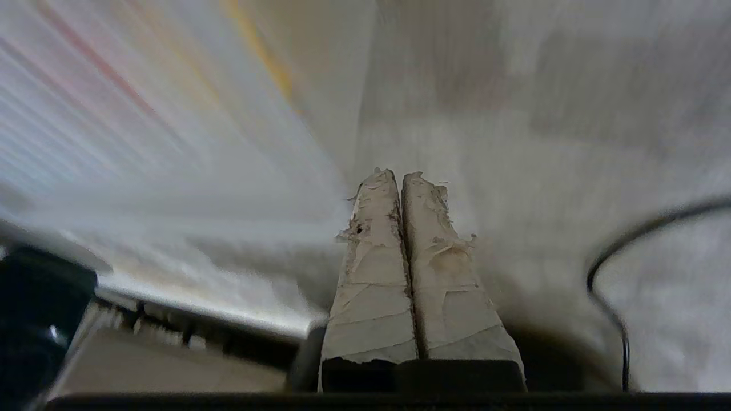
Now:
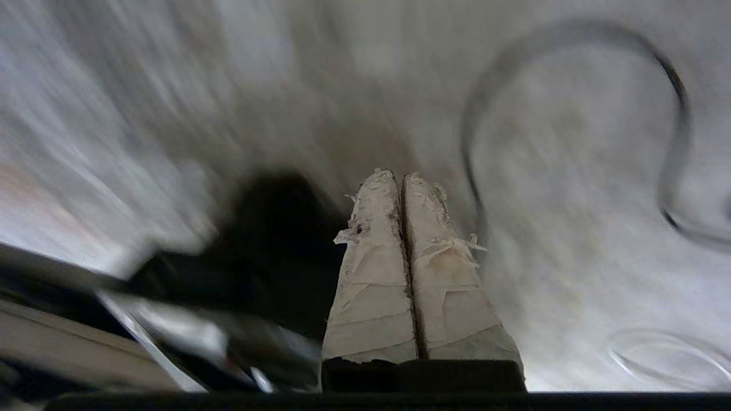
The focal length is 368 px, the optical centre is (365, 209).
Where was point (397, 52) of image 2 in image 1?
[473, 229]
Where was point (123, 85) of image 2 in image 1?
[193, 243]
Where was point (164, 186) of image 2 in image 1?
[260, 296]
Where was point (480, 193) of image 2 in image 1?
[618, 327]
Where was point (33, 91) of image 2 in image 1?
[130, 244]
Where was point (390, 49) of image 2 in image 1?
[462, 226]
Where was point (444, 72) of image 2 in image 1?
[544, 244]
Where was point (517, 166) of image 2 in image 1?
[675, 314]
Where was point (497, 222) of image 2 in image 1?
[649, 347]
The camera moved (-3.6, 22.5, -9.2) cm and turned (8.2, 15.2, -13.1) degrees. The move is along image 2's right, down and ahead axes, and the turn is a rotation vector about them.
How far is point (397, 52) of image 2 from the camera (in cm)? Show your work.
Match in image 1: (473, 229)
Lens distortion: small
With the camera's turn undone = (473, 229) rotated by (-8.2, -15.2, 13.1) degrees = (361, 293)
Shift in y = 293 - 52 = 241 px
Pixels from centre = 293 - 209 = 84 px
Depth = (focal length · move down - pixels from centre · move ahead) / shift = (368 · 22.5 - 84 · (-9.2)) / 241 = (8280 - (-772.8)) / 241 = 9052.8 / 241 = 37.6 cm
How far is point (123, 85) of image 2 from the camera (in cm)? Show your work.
Match in image 1: (193, 243)
Lens distortion: small
With the camera's turn undone = (193, 243) rotated by (-8.2, -15.2, 13.1) degrees = (38, 247)
Shift in y = 247 - 85 = 162 px
Pixels from centre = 247 - 209 = 38 px
Depth = (focal length · move down - pixels from centre · move ahead) / shift = (368 · 22.5 - 38 · (-9.2)) / 162 = (8280 - (-349.6)) / 162 = 8629.6 / 162 = 53.3 cm
